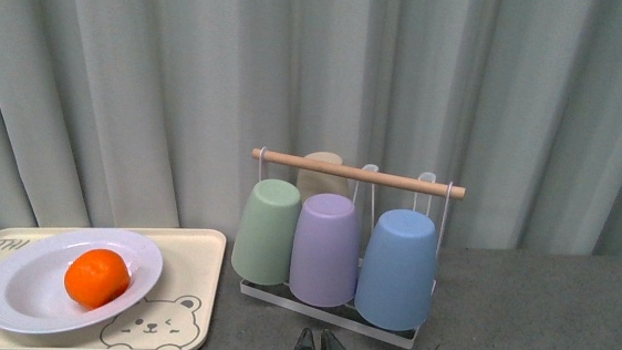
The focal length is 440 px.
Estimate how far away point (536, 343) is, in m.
0.510
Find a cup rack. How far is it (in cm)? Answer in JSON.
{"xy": [342, 316], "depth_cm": 52.8}
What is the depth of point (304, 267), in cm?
47.1
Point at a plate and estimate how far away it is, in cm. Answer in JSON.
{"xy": [22, 297], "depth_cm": 56.5}
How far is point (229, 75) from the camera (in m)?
0.570
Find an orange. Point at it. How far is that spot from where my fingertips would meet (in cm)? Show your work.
Where the fingertips would meet: pixel (302, 340), depth ≈ 10.0 cm
Orange: pixel (96, 279), depth ≈ 53.0 cm
Forward = object depth − fingertip depth = 53.0 − 10.0 = 43.0 cm
Right of the fingertips ≈ -21.4 cm
Down from the fingertips ≈ 2.4 cm
Straight-line distance = √(forward² + right² + down²) = √(43.0² + (-21.4)² + 2.4²) = 48.1 cm
